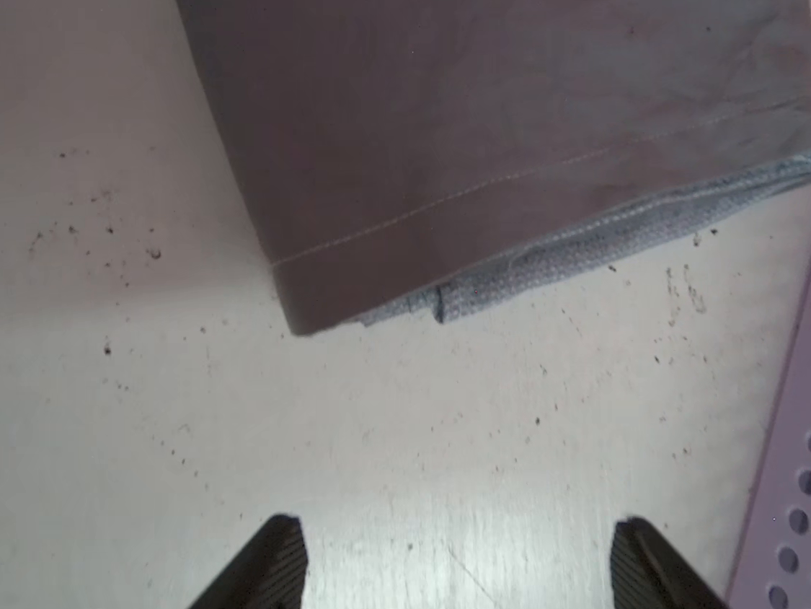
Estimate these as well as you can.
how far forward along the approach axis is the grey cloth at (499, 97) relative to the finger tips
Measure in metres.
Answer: 0.092 m
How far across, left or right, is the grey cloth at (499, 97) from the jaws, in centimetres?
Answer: right 1.4 cm
